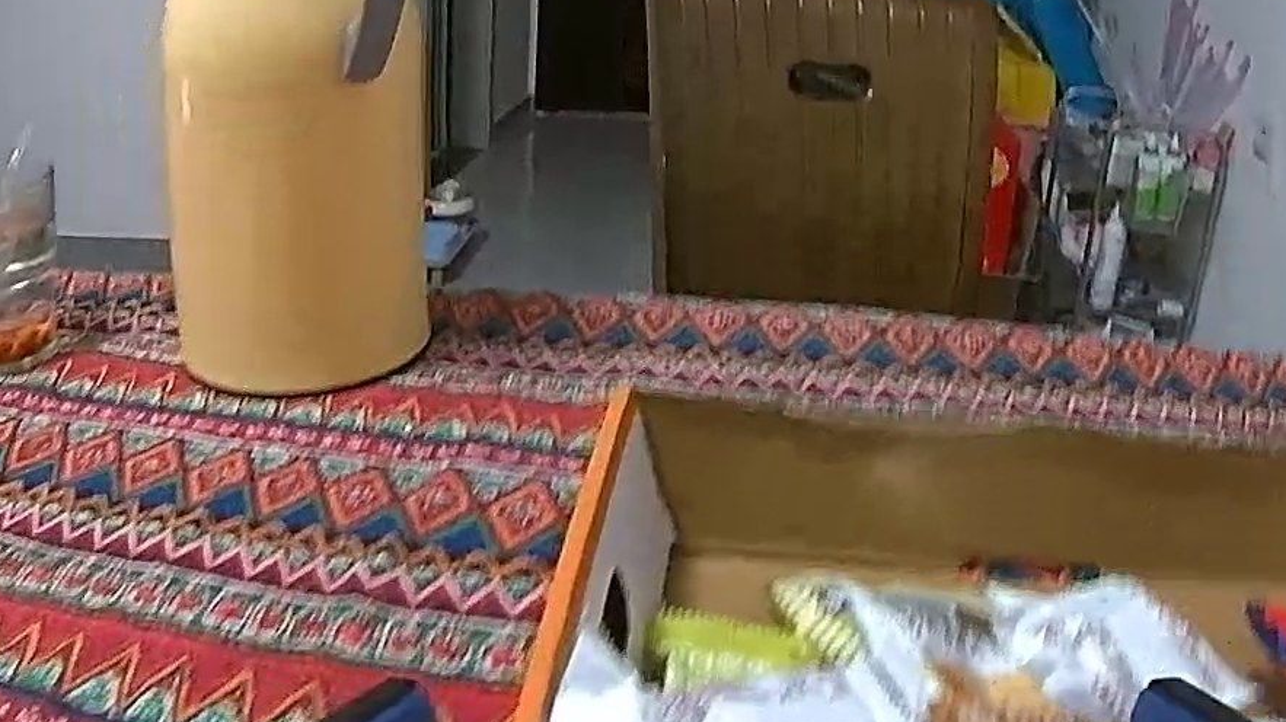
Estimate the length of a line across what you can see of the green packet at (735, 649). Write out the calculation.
True size ≈ 5.1 cm
Edges: (648, 649), (809, 649)
Size in pixels = 809 − 648 = 161 px
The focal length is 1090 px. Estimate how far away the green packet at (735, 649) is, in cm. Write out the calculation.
Distance = focal length × true size / size in pixels = 1090 × 5.1 / 161 = 34.5 cm
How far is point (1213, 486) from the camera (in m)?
0.404
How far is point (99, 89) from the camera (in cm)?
238.3
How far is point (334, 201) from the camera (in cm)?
47.3
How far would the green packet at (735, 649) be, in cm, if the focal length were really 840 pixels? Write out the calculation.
Distance = focal length × true size / size in pixels = 840 × 5.1 / 161 = 26.6 cm
